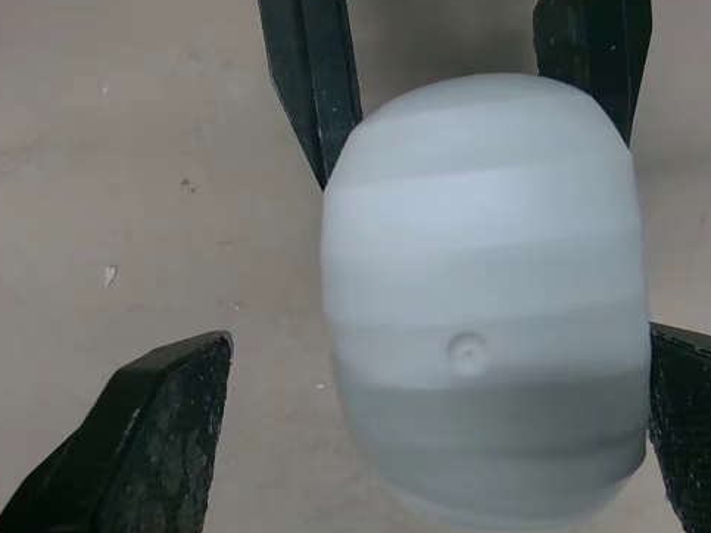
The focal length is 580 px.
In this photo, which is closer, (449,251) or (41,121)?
(449,251)

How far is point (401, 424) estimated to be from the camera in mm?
84

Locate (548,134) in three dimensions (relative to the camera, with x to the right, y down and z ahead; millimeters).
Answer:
(28, -19, 83)

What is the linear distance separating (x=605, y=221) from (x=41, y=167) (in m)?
0.16

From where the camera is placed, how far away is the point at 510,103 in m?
0.09

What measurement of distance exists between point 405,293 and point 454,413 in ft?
0.06

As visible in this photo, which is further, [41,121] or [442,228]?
[41,121]

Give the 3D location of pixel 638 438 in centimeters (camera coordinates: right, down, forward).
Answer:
(4.2, 2.5, 8.2)

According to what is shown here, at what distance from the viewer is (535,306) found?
0.257 feet

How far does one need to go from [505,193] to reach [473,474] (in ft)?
0.13

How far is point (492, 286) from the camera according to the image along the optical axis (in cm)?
7.9

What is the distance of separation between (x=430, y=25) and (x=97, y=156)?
0.346 feet

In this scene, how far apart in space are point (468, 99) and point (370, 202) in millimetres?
22

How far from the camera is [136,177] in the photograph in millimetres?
176

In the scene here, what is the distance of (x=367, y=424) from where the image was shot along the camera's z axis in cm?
8.9

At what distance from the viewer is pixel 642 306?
0.08m

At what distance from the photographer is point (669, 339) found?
0.08 m

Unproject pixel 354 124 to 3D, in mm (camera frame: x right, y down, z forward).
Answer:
(0, -27, 113)

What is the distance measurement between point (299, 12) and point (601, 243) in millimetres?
70

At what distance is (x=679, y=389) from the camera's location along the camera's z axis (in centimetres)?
7.8
